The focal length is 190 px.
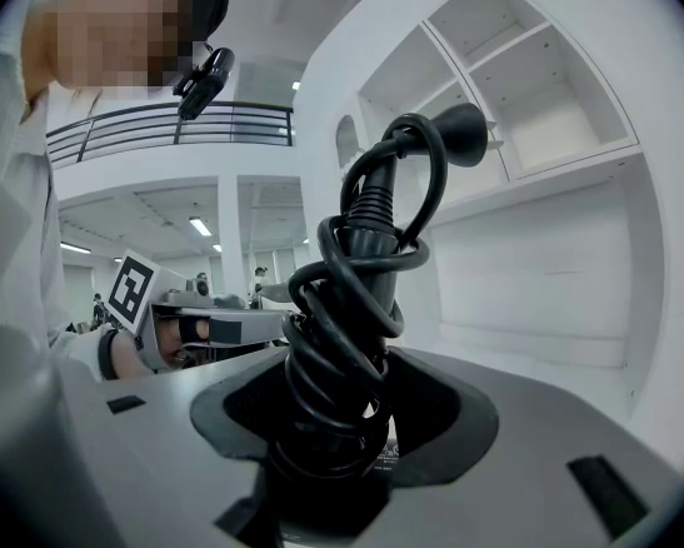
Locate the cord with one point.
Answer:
(363, 267)

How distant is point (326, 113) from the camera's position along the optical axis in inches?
46.16

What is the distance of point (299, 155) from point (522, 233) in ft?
6.768

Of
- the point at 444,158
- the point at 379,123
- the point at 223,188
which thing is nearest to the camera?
the point at 444,158

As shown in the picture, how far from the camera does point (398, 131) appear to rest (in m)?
0.077

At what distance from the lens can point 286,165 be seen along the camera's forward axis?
1877mm

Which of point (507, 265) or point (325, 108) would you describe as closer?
point (507, 265)

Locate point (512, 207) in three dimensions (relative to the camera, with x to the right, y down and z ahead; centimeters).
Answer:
(52.7, -19.8, 44.1)

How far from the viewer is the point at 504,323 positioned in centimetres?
51.5

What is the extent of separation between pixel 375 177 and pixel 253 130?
8.649 feet

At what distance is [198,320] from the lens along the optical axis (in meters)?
0.146

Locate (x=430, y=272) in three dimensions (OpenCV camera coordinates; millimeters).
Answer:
(350, -4, 704)

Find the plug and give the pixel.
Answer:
(459,131)

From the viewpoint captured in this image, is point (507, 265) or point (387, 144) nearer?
point (387, 144)

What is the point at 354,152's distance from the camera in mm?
663

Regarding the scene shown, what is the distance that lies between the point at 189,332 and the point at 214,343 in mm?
29

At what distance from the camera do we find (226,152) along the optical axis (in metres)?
1.589

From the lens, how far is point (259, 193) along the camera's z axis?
2242 mm

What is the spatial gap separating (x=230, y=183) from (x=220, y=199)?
0.663 feet
